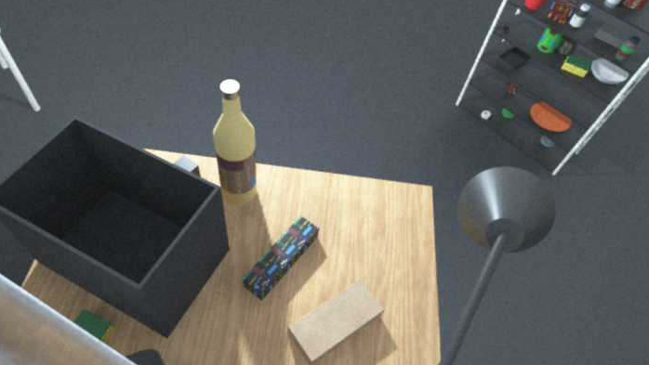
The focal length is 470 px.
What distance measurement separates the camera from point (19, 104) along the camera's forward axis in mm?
2219

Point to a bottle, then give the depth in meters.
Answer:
[235, 149], 0.836 meters

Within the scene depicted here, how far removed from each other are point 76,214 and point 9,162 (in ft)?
4.756

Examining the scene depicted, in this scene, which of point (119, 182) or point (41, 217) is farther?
point (119, 182)

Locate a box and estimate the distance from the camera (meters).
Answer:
[335, 322], 0.822 meters

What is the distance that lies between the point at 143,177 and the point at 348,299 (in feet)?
1.420

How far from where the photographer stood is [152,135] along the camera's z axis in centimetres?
219.0

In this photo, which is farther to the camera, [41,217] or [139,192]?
[139,192]

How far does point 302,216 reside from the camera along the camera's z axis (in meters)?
0.941

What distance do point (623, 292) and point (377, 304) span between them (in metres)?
1.587

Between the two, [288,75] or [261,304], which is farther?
[288,75]

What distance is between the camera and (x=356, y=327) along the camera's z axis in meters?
0.822

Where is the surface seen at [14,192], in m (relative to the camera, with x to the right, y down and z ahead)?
(-0.502, 0.016, 0.738)

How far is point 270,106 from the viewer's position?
237.0 centimetres

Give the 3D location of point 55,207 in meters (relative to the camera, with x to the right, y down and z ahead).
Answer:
(-0.494, 0.046, 0.840)

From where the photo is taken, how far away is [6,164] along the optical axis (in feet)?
6.604

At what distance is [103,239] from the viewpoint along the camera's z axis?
0.905m

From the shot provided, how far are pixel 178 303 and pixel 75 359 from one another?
0.393 meters

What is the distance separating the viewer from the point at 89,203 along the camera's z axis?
929mm
